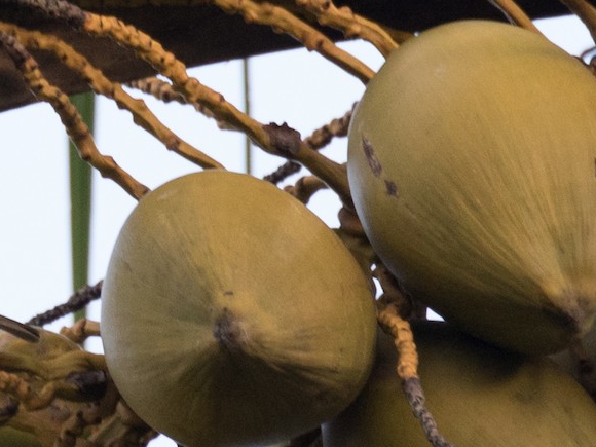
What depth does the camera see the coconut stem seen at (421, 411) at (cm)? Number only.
140.1
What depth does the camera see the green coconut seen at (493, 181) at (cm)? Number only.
143.3
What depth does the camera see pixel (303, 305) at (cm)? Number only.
142.7
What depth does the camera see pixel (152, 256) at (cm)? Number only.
143.8
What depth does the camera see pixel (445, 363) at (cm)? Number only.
148.1
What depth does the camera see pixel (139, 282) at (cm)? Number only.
144.4
